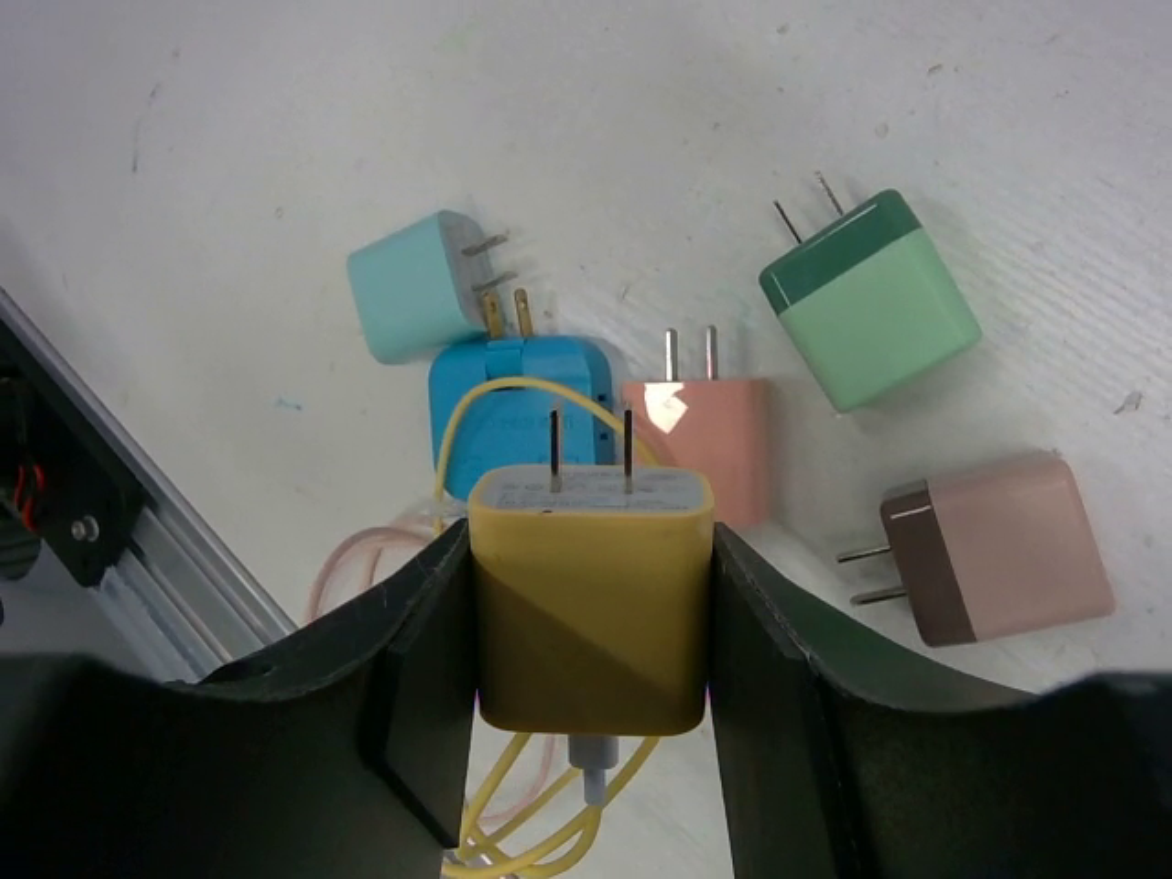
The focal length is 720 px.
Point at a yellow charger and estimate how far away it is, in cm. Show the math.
Location: (592, 557)
Opposite edges: (585, 733), (592, 465)
Size in the image = √((592 - 585)² + (733 - 465)²) = 268 px
Actual size ≈ 4.8 cm
Depth = focal length · actual size / size in the image = 720 · 4.8 / 268 = 12.9 cm
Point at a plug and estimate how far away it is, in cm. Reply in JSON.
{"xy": [868, 303], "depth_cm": 18.0}
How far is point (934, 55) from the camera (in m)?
0.190
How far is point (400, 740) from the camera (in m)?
0.082
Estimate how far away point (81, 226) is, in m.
0.355
